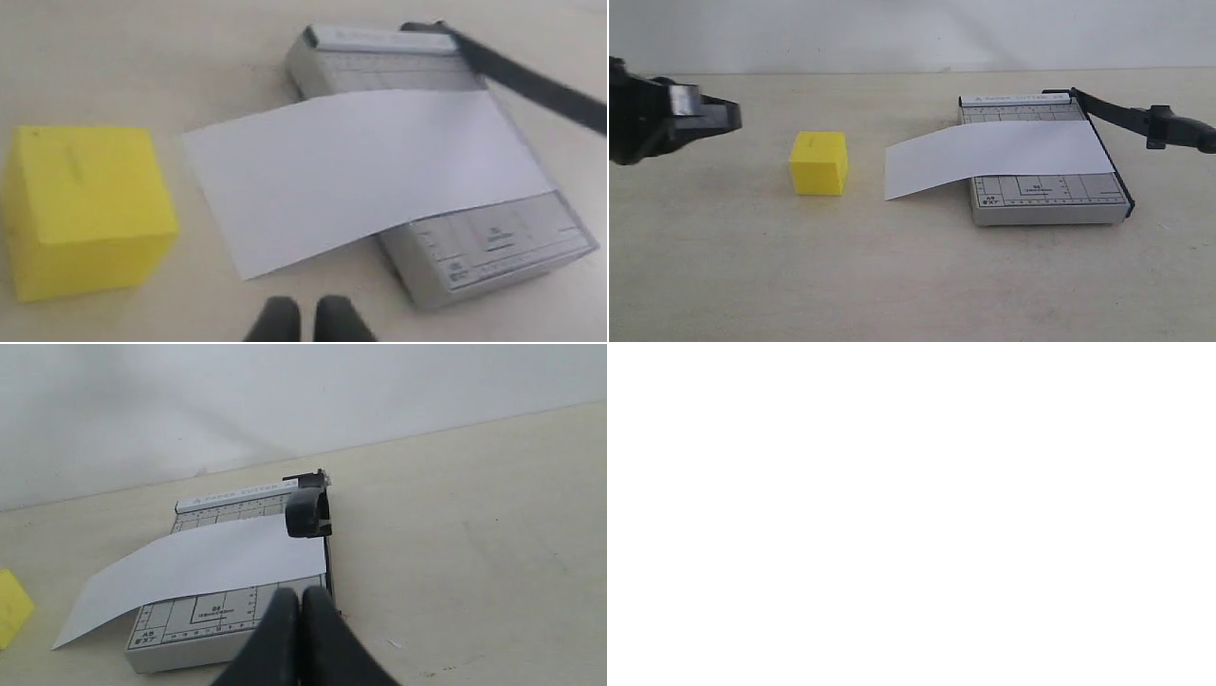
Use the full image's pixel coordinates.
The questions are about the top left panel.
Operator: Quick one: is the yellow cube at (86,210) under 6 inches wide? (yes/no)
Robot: Yes
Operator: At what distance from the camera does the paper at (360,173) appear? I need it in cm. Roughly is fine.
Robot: 42 centimetres
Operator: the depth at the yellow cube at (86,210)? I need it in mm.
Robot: 276 millimetres
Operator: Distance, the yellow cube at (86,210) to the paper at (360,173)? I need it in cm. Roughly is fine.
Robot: 19 centimetres
